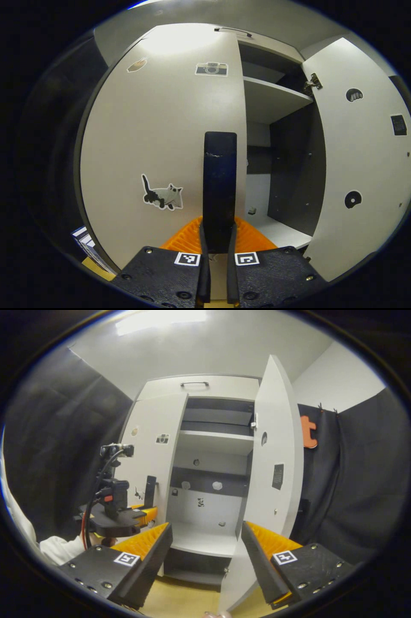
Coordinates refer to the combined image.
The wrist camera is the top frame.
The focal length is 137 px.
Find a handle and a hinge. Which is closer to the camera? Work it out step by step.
Handle: pixel (219, 180), depth ~ 13.0 cm
Hinge: pixel (312, 82), depth ~ 25.1 cm
Depths: 13.0 < 25.1
Answer: handle
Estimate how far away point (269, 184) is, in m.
0.54
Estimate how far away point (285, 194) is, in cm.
42.0
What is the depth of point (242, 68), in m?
0.37
